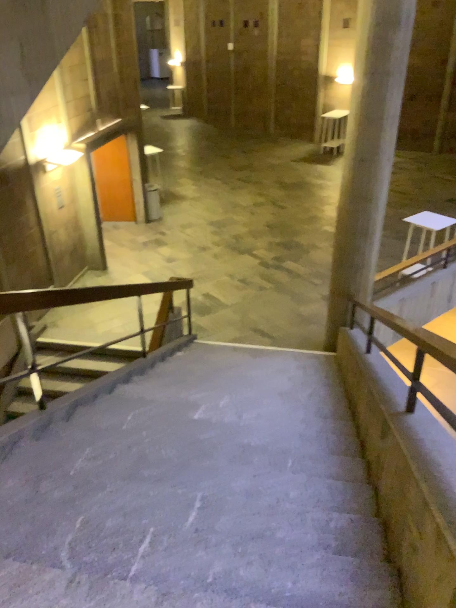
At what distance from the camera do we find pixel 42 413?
3.11 metres

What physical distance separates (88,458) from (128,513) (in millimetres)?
611

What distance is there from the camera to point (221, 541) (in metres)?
1.98

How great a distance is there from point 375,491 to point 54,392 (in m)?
2.15

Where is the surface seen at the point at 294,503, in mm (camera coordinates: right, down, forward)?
(308, 942, 2324)

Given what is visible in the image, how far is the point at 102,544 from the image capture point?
1.91m

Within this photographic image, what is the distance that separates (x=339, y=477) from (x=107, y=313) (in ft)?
7.54

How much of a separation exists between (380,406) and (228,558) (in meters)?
1.18

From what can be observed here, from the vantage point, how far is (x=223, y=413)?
363 cm

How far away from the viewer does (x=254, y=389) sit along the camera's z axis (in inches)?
171

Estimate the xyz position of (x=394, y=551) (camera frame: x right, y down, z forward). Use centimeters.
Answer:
(61, 92, 185)

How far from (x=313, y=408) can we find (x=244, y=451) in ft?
3.59

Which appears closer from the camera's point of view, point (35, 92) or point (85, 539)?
point (85, 539)

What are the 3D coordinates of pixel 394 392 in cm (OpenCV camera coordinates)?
(96, 54, 293)

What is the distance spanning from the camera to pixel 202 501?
7.54 feet

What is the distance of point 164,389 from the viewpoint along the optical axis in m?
4.18

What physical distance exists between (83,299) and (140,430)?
0.90 m

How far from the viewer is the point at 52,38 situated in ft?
10.6

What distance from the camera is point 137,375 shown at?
456 cm

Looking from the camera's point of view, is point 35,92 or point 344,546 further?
point 35,92
